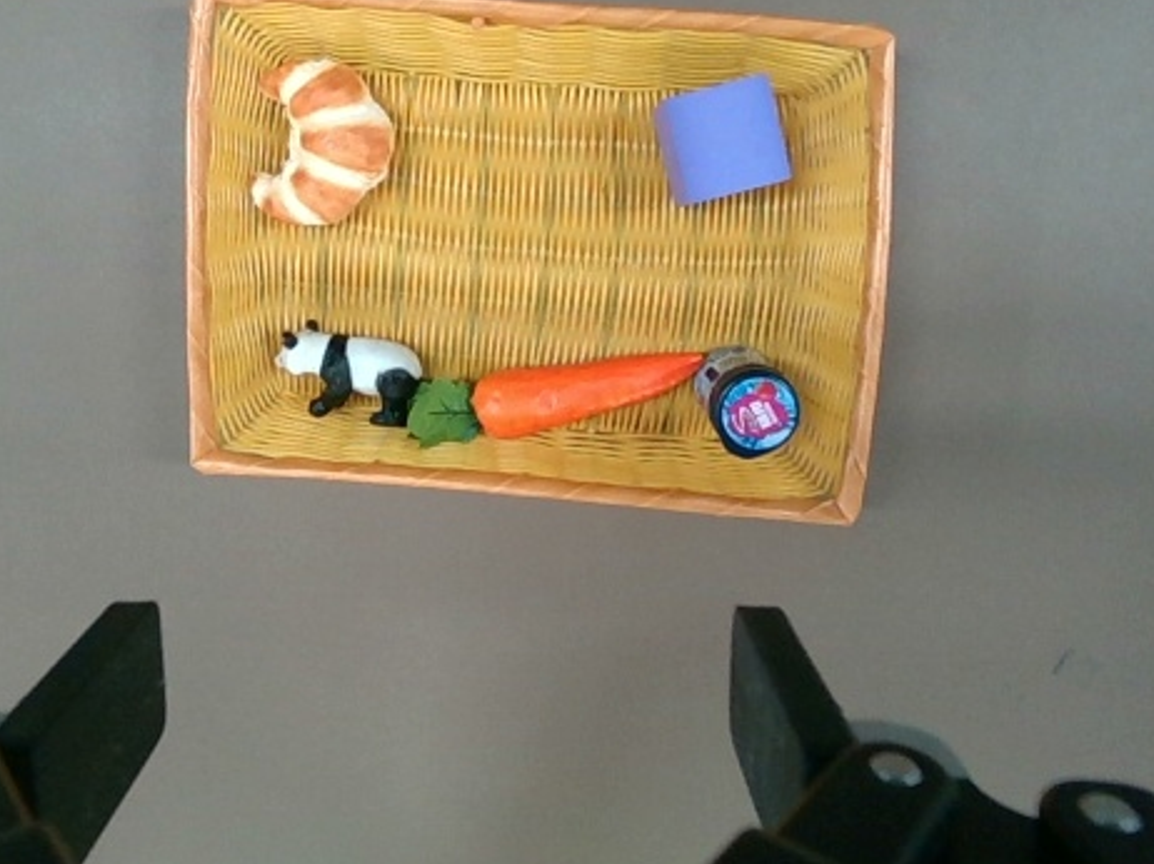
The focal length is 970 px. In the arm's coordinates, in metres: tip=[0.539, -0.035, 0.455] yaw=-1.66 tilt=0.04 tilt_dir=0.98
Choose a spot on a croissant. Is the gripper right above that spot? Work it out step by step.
Croissant: pixel (340, 138)
Spot straight below the gripper: (520, 348)
Offset right in the image ≈ -0.100 m
Offset up in the image ≈ 0.130 m
Image right, in the arm's axes = (cos(yaw), sin(yaw)) = (cos(-1.66), sin(-1.66)) = (-0.089, -0.996)
Image up, in the arm's axes = (-sin(yaw), cos(yaw)) = (0.996, -0.089)
Move = offset right × image right + offset up × image up = -0.100 × (-0.089, -0.996) + 0.130 × (0.996, -0.089) = (0.138, 0.088) m
Goal = tip + move = (0.539, -0.035) + (0.138, 0.088) = (0.677, 0.053) m
Distance to move = √(0.138² + 0.088²) = 0.164 m
Lined up (within 0.02 m)? 0.164 ≥ 0.02, so no
